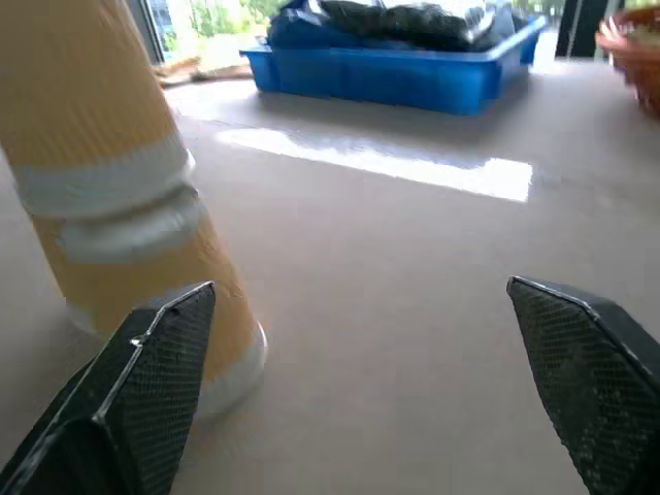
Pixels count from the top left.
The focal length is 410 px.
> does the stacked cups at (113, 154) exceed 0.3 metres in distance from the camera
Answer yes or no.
No.
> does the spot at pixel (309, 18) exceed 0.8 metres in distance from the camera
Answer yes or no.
No.
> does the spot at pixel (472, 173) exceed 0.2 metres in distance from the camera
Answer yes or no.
Yes.
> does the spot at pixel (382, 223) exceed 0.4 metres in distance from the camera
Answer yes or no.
No.
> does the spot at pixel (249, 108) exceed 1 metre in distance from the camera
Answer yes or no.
No.
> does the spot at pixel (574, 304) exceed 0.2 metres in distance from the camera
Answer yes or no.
No.
